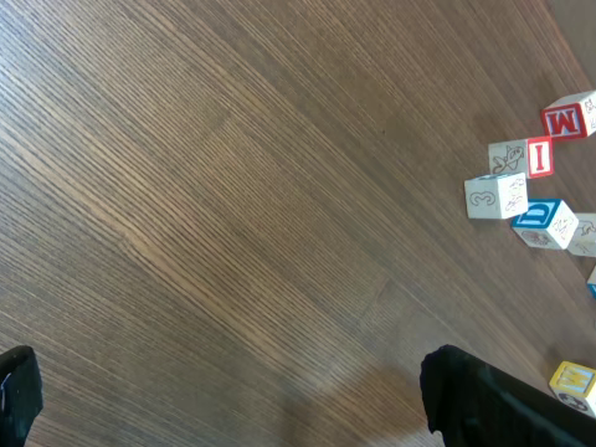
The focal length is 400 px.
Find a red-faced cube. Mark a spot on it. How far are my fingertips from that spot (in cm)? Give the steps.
Where the fingertips would meet: pixel (235, 367), depth ≈ 9.5 cm
Red-faced cube: pixel (575, 117), depth ≈ 32.8 cm
Forward = object depth - fingertip depth = 32.8 - 9.5 = 23.3 cm
Right of the fingertips ≈ 27.7 cm
Down from the fingertips ≈ -12.2 cm
Straight-line distance = √(forward² + right² + down²) = √(23.3² + 27.7² + (-12.2)²) = 38.2 cm
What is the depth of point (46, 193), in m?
0.205
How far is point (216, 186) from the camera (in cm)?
24.0
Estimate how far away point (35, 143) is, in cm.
20.2
